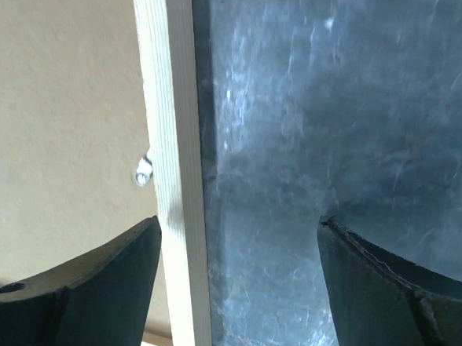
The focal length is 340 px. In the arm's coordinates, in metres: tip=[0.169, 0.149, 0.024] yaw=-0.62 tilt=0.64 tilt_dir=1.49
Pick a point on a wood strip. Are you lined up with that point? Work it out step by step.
Wood strip: pixel (163, 12)
Spot straight below the gripper: (251, 209)
Offset right in the image: about -0.030 m
Offset up in the image: about 0.085 m
Image right, in the arm's axes = (cos(yaw), sin(yaw)) = (cos(-0.62), sin(-0.62)) = (0.814, -0.581)
Image up, in the arm's axes = (-sin(yaw), cos(yaw)) = (0.581, 0.814)
Move = offset right * image right + offset up * image up = -0.030 * (0.814, -0.581) + 0.085 * (0.581, 0.814) = (0.025, 0.087) m
New position = tip + move = (0.169, 0.149) + (0.025, 0.087) = (0.194, 0.236) m
Length of the move = sqrt(0.025^2 + 0.087^2) = 0.091 m
Lined up (within 0.02 m)? 0.091 >= 0.02, so no
